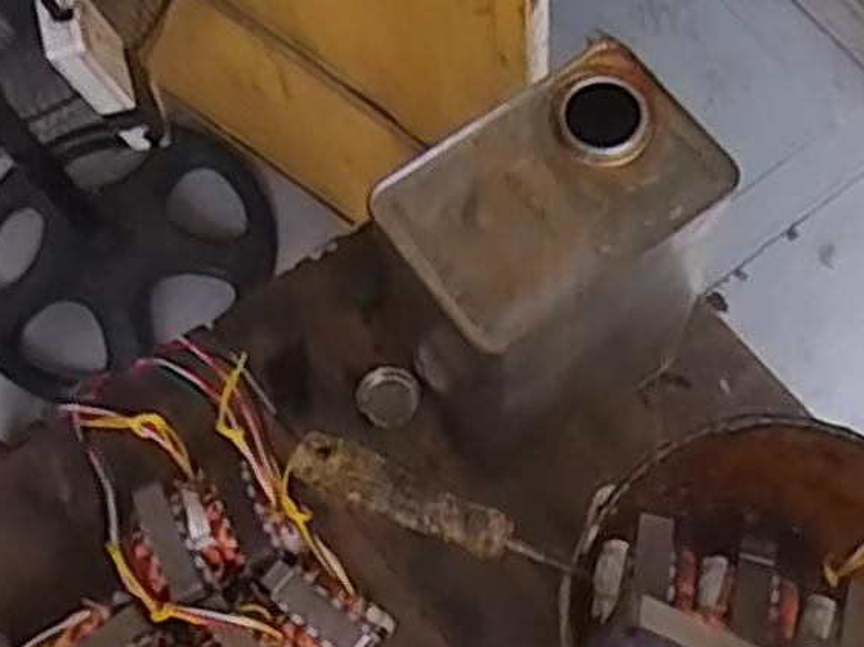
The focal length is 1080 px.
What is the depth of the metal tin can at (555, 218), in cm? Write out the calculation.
Edges: (411, 366), (732, 158)
True span: about 21.6 cm
Span in the image = sqrt((732 - 411)^2 + (366 - 158)^2) = 382 px
Distance from the camera = focal length * true span / span in the image = 1080 * 21.6 / 382 = 61.1 cm
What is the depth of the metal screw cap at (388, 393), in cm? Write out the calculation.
Edges: (354, 397), (421, 397)
True span: about 4.4 cm
Span in the image = 421 - 354 = 67 px
Distance from the camera = focal length * true span / span in the image = 1080 * 4.4 / 67 = 70.9 cm
